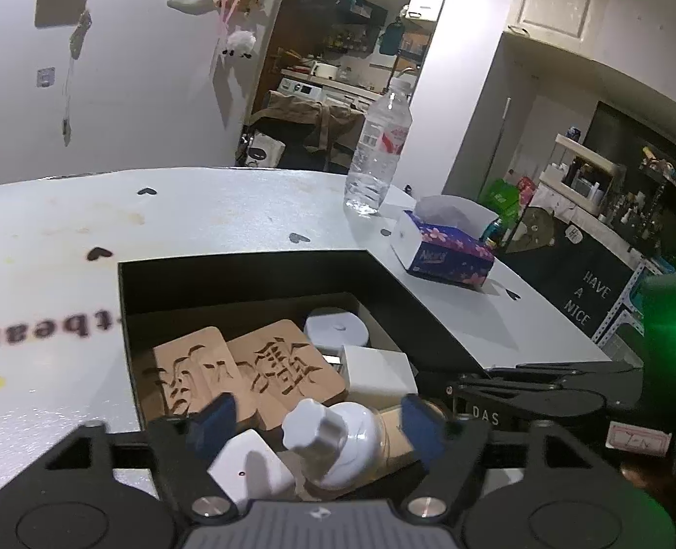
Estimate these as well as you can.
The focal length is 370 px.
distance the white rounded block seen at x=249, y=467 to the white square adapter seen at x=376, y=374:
4.3 inches.
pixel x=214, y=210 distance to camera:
17.5 inches.
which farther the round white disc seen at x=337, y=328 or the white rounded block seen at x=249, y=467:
The round white disc.
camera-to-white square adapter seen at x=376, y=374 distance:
9.3 inches.
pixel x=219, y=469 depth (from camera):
5.9 inches.
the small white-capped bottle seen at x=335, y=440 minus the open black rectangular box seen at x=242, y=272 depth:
-3.5 inches.
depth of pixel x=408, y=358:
10.5 inches.
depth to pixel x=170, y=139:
39.5 inches.
